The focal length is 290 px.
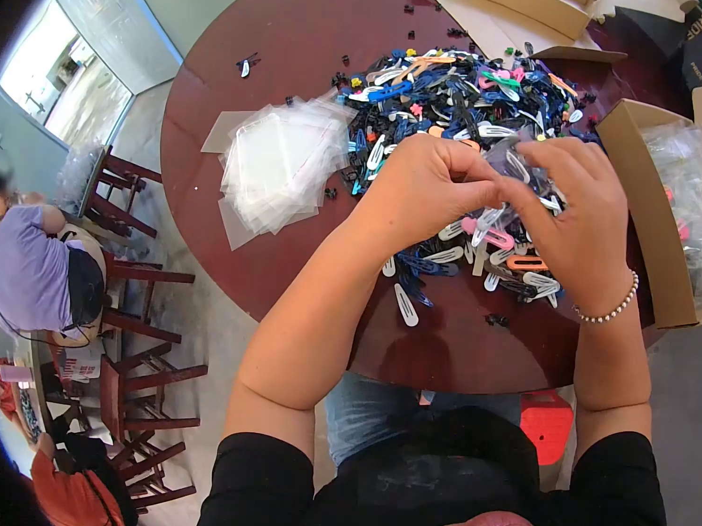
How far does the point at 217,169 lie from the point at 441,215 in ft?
1.11

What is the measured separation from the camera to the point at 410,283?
0.991 feet

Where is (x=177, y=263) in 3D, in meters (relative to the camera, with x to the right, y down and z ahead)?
(-0.862, 0.008, 1.240)

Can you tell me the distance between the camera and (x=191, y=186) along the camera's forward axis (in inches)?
15.35

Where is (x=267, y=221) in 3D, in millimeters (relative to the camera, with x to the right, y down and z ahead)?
(-104, -49, 344)

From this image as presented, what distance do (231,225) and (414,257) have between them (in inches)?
9.29

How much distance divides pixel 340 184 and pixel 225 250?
17.3 centimetres

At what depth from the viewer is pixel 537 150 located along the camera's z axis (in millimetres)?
157

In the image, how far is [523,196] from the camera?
0.17 m

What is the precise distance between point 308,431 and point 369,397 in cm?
23.8

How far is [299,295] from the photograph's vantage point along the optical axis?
233 mm

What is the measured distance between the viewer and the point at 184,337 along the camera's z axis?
4.015 ft

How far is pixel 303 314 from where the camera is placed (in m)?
0.23

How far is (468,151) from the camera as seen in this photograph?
187mm

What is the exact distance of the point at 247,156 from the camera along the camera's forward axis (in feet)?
1.17

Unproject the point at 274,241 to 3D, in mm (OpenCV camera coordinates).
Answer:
(-93, -25, 342)
